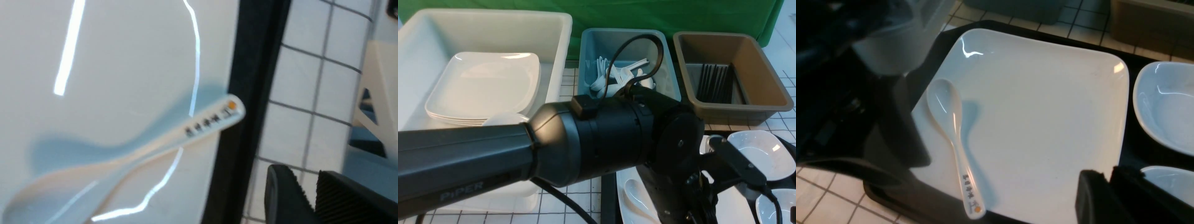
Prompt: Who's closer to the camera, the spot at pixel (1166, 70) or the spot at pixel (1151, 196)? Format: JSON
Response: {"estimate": "spot at pixel (1151, 196)"}

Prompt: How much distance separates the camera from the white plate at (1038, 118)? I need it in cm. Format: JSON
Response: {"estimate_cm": 35.5}

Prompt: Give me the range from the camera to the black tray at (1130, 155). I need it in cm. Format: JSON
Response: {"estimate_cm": 32.4}

